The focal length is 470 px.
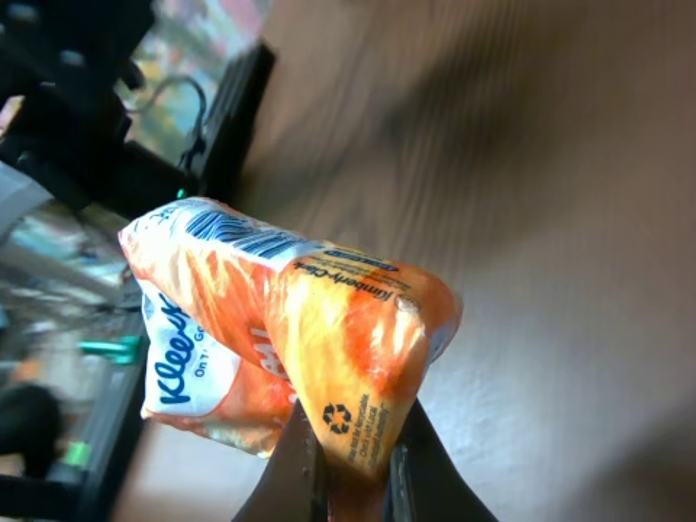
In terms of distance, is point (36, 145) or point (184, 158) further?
point (184, 158)

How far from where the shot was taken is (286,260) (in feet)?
0.305

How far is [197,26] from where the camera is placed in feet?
3.165

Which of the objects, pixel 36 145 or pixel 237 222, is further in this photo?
pixel 36 145

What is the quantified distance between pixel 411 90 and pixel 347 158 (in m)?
0.063

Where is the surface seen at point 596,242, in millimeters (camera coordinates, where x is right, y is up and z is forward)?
(99, 7, 187)

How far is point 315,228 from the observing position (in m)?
0.321

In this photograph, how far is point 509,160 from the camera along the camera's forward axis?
9.27 inches

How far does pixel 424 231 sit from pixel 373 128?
0.353 feet

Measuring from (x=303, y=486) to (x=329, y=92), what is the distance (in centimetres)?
37.4

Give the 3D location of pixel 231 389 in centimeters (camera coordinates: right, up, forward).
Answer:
(-2.9, -3.1, 11.5)

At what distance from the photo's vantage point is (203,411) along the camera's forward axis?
0.115 metres

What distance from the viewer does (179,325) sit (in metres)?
0.118

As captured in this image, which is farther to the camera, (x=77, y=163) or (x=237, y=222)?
(x=77, y=163)

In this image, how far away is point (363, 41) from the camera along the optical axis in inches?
15.43

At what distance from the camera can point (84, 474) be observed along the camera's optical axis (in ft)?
1.129

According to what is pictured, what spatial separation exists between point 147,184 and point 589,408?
13.72 inches
